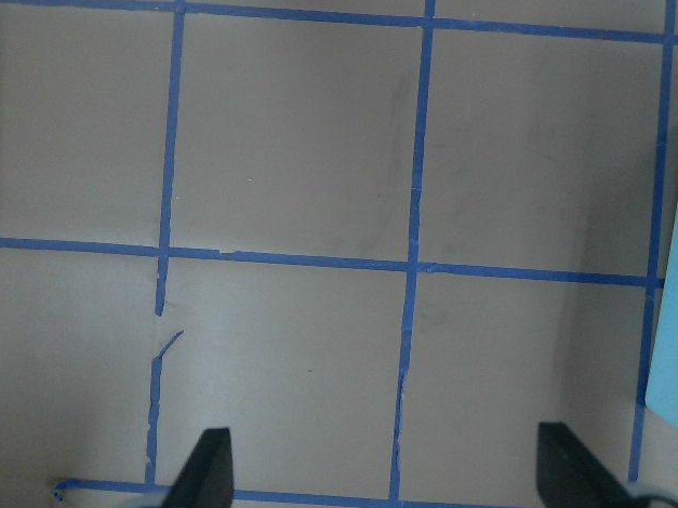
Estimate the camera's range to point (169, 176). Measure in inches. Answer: Around 19.6 inches.
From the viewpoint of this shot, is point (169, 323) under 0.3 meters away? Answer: No.
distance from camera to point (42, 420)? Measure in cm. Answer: Around 50.6 centimeters.
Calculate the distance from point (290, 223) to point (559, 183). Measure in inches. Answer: Around 10.5 inches.
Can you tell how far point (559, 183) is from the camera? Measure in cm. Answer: Around 49.2 centimeters.
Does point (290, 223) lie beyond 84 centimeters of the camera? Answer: No.
